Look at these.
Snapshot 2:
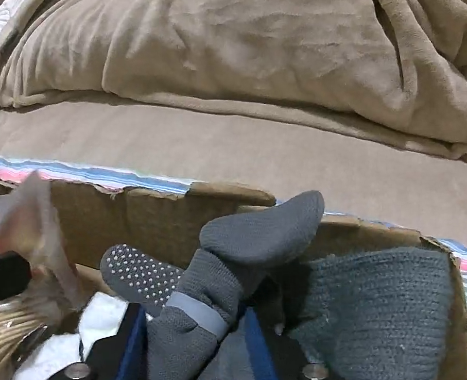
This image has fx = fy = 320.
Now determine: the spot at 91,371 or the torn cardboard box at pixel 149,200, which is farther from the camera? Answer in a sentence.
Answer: The torn cardboard box at pixel 149,200 is more distant.
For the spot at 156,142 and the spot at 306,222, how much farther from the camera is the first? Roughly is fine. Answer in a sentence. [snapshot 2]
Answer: The spot at 156,142 is farther by 0.21 m.
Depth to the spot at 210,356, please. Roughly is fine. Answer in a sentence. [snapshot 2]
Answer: That's 0.10 m.
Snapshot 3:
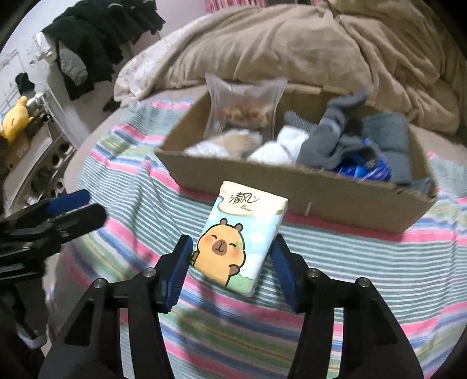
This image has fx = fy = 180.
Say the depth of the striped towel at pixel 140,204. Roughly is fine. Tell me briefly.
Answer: About 0.18 m from the camera.
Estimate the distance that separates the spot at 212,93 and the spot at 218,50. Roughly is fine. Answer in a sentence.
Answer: That's roughly 0.31 m.
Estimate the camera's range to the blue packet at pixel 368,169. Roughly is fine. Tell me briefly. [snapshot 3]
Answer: Around 0.12 m.
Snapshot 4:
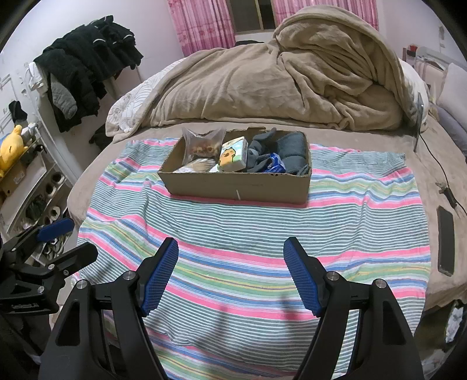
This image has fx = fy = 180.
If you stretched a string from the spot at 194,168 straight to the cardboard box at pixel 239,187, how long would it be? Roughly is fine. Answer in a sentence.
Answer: My estimate is 0.10 m.
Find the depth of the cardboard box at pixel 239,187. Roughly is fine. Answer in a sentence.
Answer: Its depth is about 0.28 m.
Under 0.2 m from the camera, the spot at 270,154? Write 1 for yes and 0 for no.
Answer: 0
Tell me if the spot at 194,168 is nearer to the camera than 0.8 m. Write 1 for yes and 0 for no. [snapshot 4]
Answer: 1
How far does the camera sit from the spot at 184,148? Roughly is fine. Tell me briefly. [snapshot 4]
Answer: Maybe 0.38 m.
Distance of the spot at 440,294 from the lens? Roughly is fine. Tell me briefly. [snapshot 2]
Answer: Around 0.08 m.
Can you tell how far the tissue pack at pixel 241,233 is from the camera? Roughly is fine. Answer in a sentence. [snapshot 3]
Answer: That's 0.09 m.
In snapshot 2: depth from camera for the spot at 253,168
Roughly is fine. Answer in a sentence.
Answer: The depth is 0.27 m.
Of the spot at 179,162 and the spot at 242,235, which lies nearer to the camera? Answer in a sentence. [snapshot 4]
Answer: The spot at 242,235 is the nearer one.
